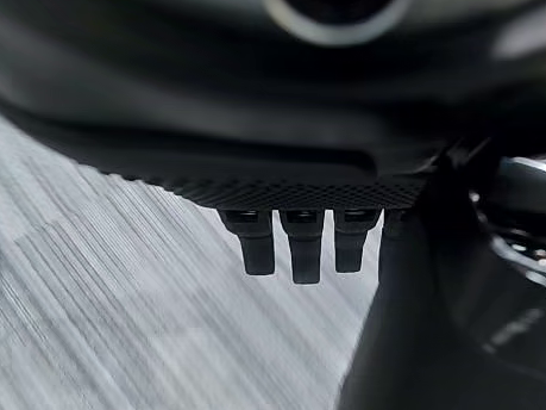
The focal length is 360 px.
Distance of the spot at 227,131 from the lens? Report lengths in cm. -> From the viewpoint of this photo, the spot at 227,131 is 6.5 centimeters away.
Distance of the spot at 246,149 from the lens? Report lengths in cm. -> From the viewpoint of this photo, the spot at 246,149 is 6.8 centimeters away.
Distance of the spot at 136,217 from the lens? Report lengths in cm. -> From the viewpoint of this photo, the spot at 136,217 is 74.1 centimeters away.
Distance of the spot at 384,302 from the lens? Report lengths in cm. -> From the viewpoint of this photo, the spot at 384,302 is 6.5 centimeters away.
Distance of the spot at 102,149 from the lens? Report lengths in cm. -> From the viewpoint of this photo, the spot at 102,149 is 7.2 centimeters away.
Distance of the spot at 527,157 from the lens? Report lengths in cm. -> From the viewpoint of this photo, the spot at 527,157 is 4.7 centimeters away.
